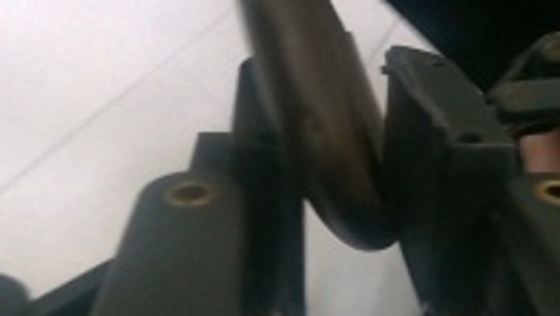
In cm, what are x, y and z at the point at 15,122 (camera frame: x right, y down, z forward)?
(-11.0, -1.5, 26.3)

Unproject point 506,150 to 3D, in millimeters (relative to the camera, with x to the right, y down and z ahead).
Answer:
(30, -1, 80)

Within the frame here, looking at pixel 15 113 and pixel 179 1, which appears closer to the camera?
pixel 15 113

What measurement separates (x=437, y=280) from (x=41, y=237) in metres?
0.19

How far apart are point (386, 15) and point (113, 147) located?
1.025 feet

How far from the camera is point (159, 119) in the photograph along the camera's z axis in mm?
311

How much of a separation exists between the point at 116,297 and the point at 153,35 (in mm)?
293

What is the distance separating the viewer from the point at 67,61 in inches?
11.62

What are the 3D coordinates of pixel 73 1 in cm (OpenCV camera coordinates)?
(-10.4, -7.9, 31.8)

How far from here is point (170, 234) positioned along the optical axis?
2.90 inches

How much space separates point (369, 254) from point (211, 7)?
17.7 cm

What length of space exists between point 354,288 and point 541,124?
0.492ft

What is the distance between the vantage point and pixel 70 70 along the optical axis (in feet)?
0.96

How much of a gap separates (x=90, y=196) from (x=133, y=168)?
28 mm

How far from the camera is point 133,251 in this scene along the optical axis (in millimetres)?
71

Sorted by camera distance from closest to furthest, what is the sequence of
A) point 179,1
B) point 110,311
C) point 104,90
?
point 110,311 < point 104,90 < point 179,1

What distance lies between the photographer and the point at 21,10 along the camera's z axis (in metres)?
0.29

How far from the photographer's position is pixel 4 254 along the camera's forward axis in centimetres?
23.1

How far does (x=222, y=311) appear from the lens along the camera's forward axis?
6.1 centimetres

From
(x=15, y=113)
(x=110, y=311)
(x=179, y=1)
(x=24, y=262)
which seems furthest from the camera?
(x=179, y=1)

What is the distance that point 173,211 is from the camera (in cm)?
7.8

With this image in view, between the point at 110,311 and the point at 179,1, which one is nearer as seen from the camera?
the point at 110,311
